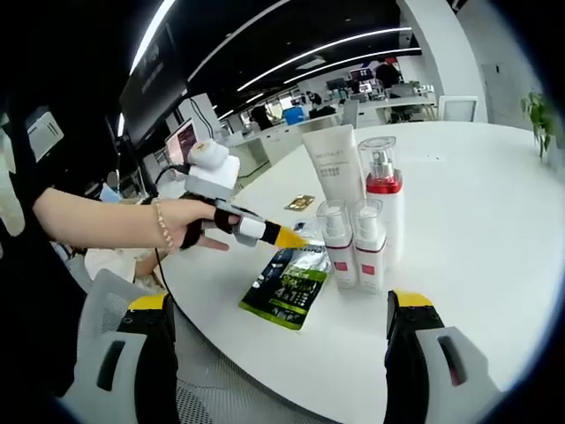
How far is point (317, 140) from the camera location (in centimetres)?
18.9

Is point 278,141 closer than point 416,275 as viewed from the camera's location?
No

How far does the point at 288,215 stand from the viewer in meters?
0.45

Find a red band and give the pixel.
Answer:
(382, 181)

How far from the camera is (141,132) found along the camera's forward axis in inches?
26.65

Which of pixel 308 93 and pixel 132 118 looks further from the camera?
pixel 308 93

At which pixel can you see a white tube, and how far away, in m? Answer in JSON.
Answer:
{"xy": [336, 166], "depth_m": 0.191}

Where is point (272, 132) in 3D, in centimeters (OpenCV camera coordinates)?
(-12.0, -129.4, 283.4)

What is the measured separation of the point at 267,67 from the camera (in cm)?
388.7

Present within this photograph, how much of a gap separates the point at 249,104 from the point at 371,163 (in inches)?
227.15

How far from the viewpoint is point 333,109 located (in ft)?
7.38

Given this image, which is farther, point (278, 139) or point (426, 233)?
point (278, 139)

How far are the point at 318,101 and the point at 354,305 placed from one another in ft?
18.07

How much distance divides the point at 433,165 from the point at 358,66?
5491 millimetres

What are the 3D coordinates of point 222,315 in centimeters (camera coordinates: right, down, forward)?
(-9.3, 16.6, 25.9)

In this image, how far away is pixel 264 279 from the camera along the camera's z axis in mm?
294

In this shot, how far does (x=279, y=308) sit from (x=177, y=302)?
23.7 cm

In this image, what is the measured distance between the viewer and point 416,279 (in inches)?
7.10

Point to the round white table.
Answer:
(477,185)

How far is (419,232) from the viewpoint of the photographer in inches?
9.30
